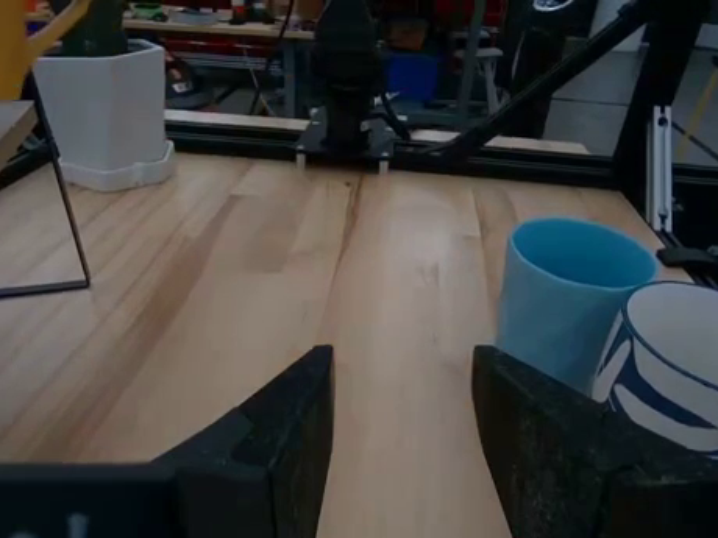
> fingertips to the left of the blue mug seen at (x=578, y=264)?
yep
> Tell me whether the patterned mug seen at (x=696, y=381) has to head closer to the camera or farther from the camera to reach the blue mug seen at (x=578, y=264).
farther
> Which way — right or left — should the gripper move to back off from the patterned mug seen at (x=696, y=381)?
left
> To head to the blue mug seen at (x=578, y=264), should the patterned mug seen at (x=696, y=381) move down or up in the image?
up
